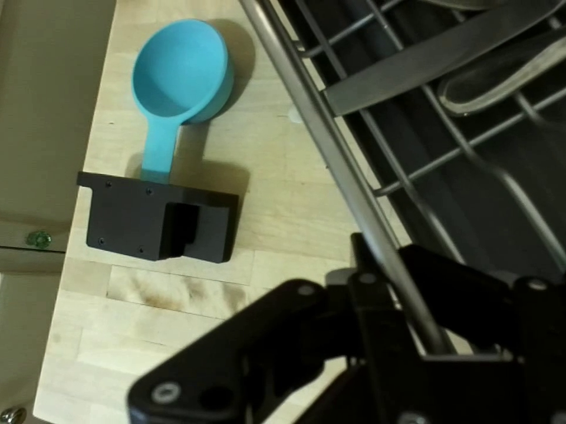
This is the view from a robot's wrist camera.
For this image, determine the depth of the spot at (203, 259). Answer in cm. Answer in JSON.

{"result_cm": 27.9}

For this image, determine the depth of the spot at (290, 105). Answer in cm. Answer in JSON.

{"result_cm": 28.5}

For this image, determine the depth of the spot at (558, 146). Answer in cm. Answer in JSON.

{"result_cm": 20.0}

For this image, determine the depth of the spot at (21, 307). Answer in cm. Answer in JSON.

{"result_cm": 71.8}

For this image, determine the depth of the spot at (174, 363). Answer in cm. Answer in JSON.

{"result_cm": 9.2}

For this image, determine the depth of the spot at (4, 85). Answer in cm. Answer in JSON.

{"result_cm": 64.9}

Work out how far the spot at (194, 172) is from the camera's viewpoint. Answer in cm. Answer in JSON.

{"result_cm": 30.2}

